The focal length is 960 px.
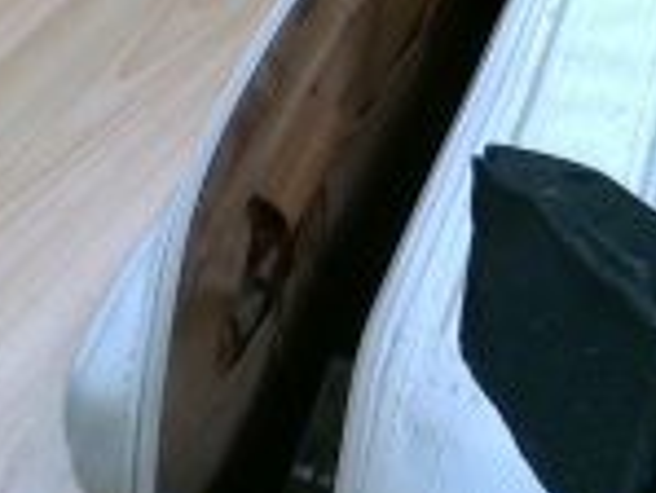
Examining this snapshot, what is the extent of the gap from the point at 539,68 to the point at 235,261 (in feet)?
0.215

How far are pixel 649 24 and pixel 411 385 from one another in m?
0.088

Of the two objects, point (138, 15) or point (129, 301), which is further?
point (138, 15)

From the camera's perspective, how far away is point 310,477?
226mm

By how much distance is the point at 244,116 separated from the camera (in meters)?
0.162

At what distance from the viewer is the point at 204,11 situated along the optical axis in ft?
1.087

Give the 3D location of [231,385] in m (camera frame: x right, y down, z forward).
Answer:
(-0.019, 0.026, 0.181)

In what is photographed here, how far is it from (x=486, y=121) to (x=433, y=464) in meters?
0.066

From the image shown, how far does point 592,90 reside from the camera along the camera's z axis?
17.6cm

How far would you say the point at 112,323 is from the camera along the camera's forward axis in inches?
5.77

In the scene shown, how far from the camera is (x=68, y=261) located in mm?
270

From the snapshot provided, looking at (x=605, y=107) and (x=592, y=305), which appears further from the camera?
(x=605, y=107)

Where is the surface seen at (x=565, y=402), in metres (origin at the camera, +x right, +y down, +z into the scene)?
(0.021, 0.014, 0.093)

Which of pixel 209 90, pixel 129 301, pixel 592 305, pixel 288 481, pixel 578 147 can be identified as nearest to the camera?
pixel 592 305

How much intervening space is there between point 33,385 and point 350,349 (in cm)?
8.4

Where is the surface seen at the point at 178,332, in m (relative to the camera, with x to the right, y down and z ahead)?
(-0.025, 0.014, 0.156)

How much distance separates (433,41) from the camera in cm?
25.1

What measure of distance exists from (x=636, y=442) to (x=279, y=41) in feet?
0.352

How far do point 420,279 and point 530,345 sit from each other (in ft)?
0.183

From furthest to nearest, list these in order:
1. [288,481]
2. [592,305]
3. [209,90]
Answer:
[209,90] → [288,481] → [592,305]

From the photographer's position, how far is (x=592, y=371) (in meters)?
0.088

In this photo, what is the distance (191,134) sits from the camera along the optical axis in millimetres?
299

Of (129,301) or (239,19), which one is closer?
(129,301)
